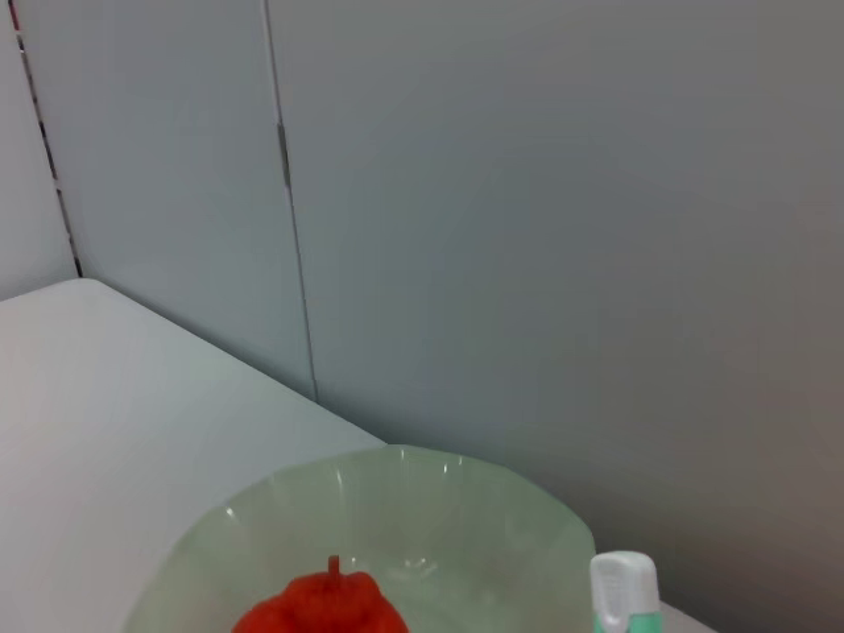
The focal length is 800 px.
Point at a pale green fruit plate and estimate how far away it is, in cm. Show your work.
Pixel: (470, 547)
Opposite edges: (182, 539), (591, 539)
Span in the image = 591 − 182 = 409 px
True span ≈ 20.4 cm
Distance = focal length × true span / span in the image = 800 × 20.4 / 409 = 39.9 cm
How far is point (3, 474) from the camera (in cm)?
55.4
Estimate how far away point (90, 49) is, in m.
0.685
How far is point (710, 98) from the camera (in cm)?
33.5
